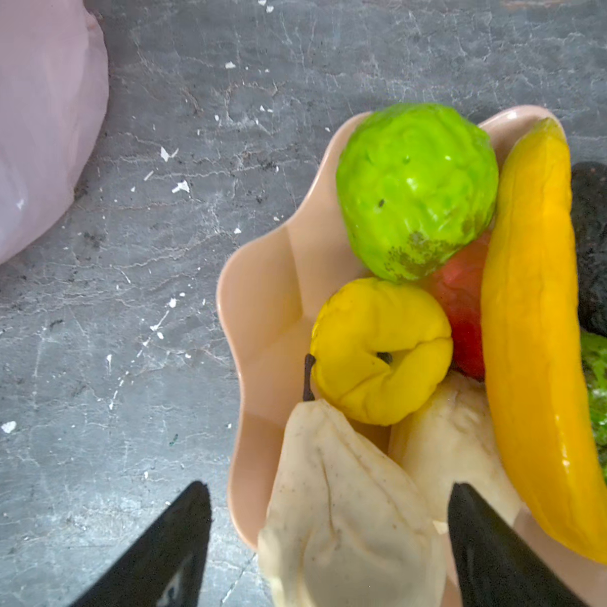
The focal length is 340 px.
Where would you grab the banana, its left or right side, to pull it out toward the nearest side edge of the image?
right
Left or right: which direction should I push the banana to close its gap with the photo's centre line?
left
